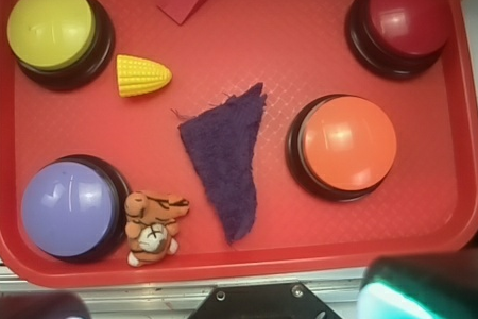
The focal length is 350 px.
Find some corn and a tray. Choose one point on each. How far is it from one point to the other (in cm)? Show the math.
Corn: pixel (142, 76), depth ~ 26.7 cm
Tray: pixel (461, 194), depth ~ 29.3 cm
Difference in the image plane ~ 28.1 cm
Depth difference = 29.3 - 26.7 = 2.6 cm
Distance = sqrt(difference in the image plane**2 + depth difference**2) = sqrt(28.1**2 + 2.6**2) = 28.2 cm
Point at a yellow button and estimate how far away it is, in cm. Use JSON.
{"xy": [57, 29], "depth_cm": 25.8}
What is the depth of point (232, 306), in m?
0.274
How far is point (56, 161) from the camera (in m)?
0.269
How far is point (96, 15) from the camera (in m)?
0.269
